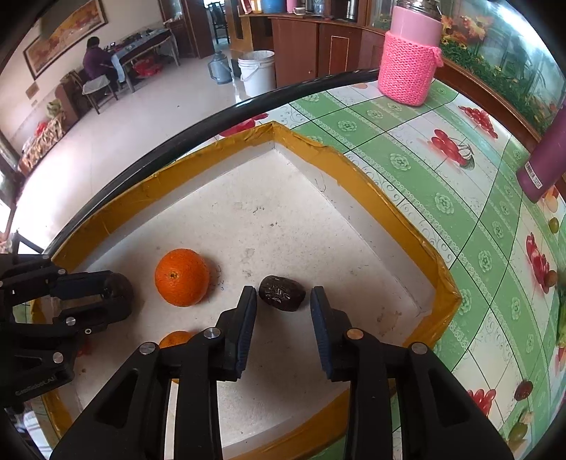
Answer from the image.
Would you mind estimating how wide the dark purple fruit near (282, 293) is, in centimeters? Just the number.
2.5

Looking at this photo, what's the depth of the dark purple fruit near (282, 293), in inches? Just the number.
4.6

